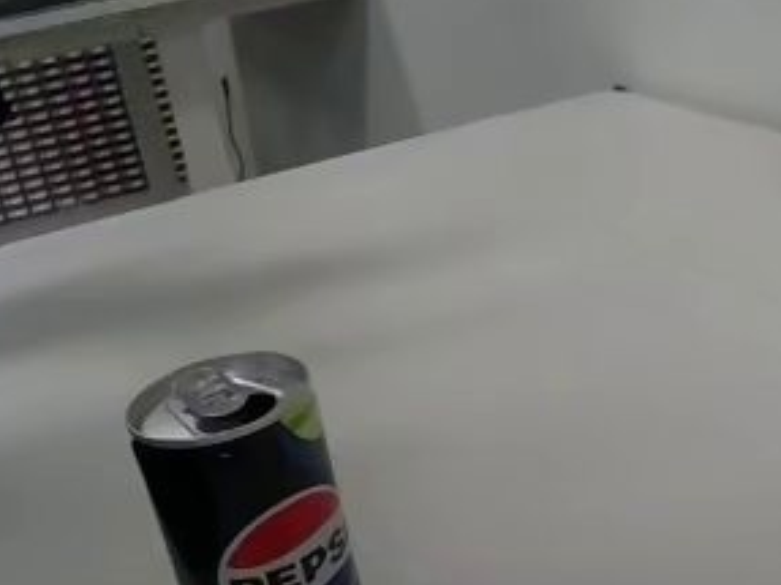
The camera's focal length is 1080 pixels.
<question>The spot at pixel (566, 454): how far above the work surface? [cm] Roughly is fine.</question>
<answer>0cm.</answer>
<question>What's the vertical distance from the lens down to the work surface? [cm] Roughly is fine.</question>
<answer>23cm.</answer>
